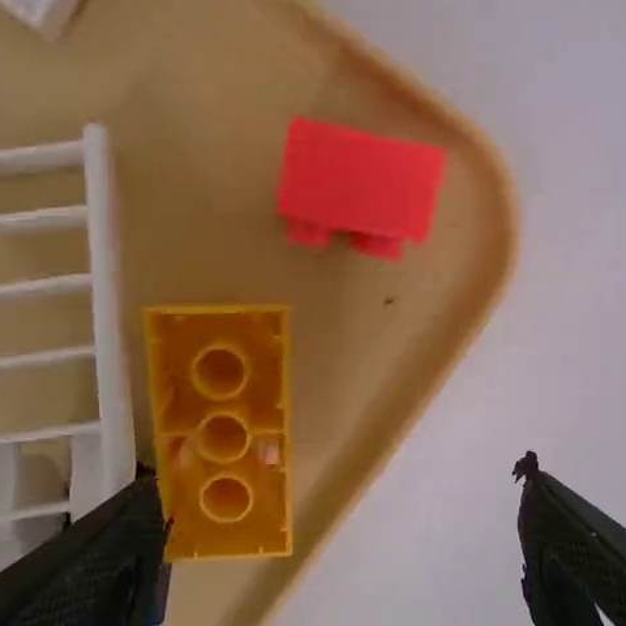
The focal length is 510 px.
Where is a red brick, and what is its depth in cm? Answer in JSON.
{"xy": [363, 181], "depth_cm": 10.4}
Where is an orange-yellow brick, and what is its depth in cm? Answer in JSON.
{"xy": [223, 431], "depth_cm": 12.4}
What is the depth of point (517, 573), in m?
0.166
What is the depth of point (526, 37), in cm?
13.3
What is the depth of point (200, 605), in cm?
15.6
